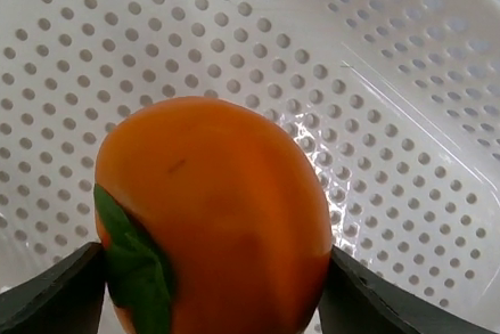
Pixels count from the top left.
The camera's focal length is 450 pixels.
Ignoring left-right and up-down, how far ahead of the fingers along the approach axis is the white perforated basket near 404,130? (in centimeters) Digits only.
9.0
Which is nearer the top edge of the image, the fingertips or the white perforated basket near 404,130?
the white perforated basket near 404,130
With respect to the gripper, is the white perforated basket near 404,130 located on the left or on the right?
right
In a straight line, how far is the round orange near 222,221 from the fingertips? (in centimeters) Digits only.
3.4
